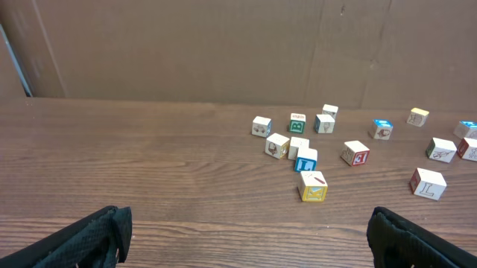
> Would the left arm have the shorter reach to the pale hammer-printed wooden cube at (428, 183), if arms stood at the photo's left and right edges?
no
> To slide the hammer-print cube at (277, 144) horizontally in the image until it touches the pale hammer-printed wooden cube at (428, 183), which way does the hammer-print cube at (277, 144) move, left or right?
right
